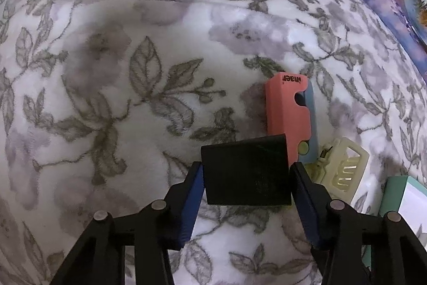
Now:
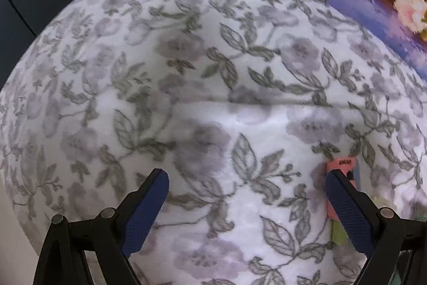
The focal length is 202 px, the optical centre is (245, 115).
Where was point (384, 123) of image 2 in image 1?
[344, 49]
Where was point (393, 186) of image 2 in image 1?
[359, 130]
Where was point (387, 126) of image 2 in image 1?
[348, 55]
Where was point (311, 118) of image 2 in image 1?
[245, 24]
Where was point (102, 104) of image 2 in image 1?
[12, 25]
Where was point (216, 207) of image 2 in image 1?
[103, 137]
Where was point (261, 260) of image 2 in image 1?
hidden
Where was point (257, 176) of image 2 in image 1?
[161, 92]
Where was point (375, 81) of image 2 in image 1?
[332, 10]
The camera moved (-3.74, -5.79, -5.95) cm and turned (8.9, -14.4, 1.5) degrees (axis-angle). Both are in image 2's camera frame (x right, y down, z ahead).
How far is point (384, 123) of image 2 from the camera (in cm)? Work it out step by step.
In image 1: (344, 49)
Lens distortion: too large to triangulate
Estimated depth ≈ 23.4 cm
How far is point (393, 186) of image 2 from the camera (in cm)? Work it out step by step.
In image 1: (359, 130)
Lens distortion: too large to triangulate
Estimated depth ≈ 21.1 cm
